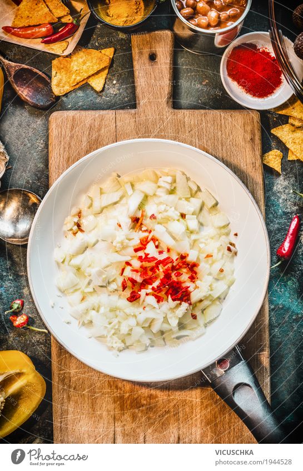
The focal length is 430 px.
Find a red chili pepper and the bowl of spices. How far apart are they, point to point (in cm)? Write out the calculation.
Red chili pepper: at (288, 241), depth ≈ 49.8 cm
Bowl of spices: at (254, 72), depth ≈ 49.1 cm
Difference in the image plane ≈ 19.9 cm
Depth difference = 49.8 − 49.1 = 0.7 cm
Distance = √(difference in the image plane² + depth difference²) = √(19.9² + 0.7²) = 19.9 cm
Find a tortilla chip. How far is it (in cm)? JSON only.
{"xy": [76, 69], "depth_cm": 49.1}
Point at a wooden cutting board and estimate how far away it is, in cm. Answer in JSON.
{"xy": [180, 397], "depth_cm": 49.1}
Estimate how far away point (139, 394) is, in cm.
49.1
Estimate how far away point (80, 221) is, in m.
0.491
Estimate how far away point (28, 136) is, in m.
0.501
